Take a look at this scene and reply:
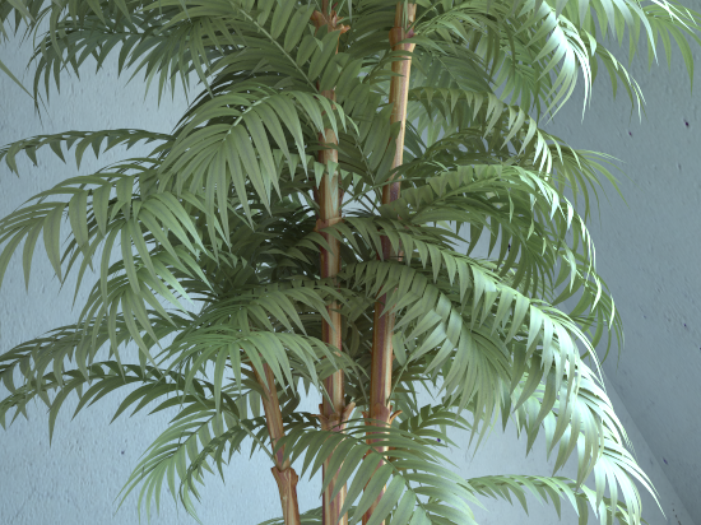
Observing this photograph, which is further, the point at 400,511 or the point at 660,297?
the point at 660,297

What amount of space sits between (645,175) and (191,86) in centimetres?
102

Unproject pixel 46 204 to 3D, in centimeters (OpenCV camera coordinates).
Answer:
(-32, -6, 120)

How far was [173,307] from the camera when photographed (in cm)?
249

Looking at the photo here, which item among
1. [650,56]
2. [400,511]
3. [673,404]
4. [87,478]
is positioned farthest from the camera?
[673,404]

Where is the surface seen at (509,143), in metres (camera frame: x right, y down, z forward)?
(0.39, -0.29, 2.75)

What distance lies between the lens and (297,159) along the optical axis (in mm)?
1343

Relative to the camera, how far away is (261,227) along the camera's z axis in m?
1.43

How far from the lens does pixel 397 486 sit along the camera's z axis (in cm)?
123

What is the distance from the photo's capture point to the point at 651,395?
2.92 m

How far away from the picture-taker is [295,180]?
1457 millimetres

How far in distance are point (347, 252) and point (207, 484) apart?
1160mm

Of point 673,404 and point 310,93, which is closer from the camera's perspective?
point 310,93

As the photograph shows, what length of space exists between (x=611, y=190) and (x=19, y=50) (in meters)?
1.31

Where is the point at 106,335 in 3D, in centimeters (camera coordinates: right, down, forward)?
(-28, 8, 131)

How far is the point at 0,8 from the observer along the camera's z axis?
1.45m

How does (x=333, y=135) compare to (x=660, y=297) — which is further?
(x=660, y=297)

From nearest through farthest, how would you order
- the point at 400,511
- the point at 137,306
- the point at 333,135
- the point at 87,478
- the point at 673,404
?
the point at 137,306
the point at 400,511
the point at 333,135
the point at 87,478
the point at 673,404

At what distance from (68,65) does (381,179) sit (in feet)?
3.94

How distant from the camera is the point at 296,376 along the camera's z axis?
5.41 ft

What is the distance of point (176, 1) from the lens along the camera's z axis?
4.27 ft

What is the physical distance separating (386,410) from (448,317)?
0.21m

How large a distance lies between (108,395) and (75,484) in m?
0.20
